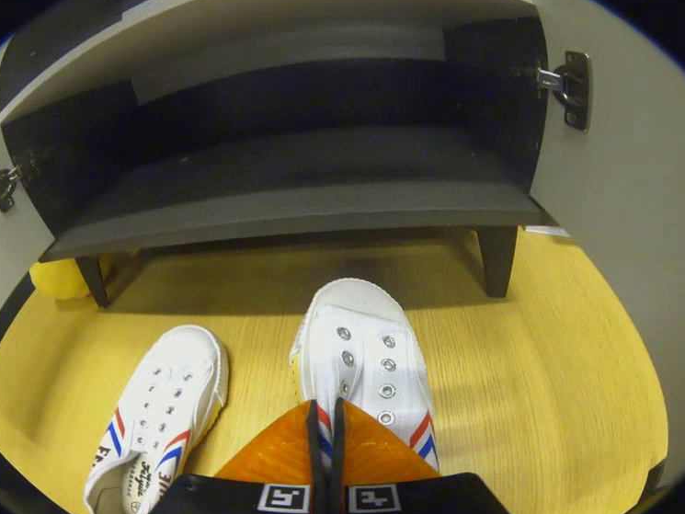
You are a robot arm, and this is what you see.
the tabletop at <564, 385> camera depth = 7 inches.
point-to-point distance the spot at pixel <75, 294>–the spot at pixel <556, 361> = 22 inches.
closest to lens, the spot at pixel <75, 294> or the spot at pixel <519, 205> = The spot at pixel <519, 205>.
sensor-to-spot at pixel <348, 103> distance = 15 inches.
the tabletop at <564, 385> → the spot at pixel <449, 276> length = 7 inches.
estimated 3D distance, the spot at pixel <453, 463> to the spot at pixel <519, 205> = 8 inches.
